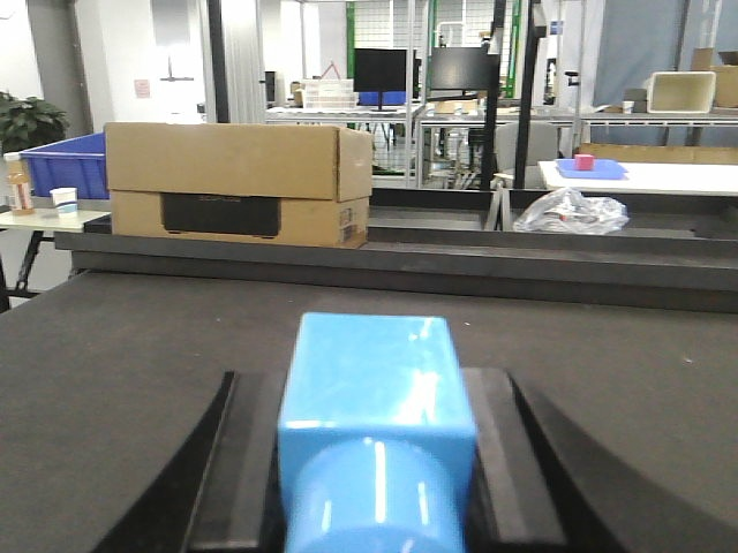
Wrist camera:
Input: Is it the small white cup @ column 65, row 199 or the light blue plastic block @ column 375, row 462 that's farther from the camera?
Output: small white cup
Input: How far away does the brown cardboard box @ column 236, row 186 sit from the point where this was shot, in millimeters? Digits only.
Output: 1031
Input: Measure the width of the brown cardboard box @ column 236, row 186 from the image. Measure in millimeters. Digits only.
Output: 211
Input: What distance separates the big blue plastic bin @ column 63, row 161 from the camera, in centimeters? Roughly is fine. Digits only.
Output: 173
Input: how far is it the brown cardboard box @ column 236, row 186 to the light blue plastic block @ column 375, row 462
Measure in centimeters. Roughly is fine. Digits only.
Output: 99
